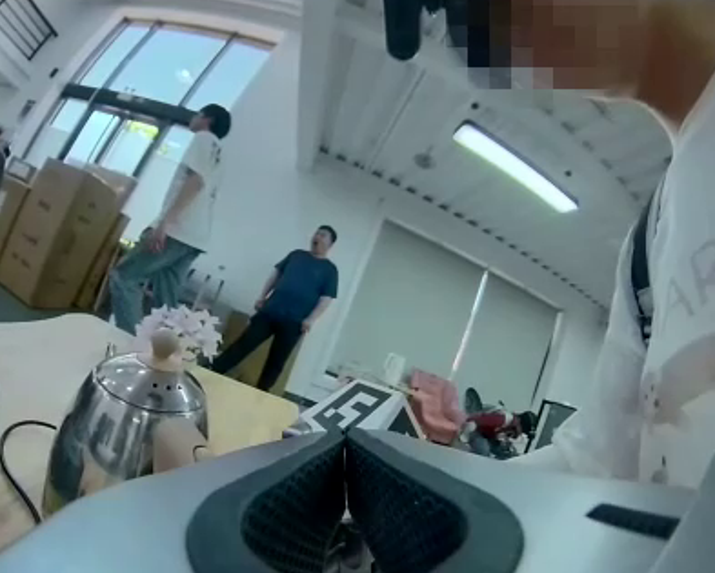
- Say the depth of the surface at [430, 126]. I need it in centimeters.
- 228.8 cm
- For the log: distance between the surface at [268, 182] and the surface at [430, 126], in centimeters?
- 188.1 cm
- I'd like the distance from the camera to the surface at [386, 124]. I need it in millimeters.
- 2447 mm
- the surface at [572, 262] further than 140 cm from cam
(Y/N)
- Y
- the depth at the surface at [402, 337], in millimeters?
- 3540 mm
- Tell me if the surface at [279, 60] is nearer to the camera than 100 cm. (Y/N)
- N
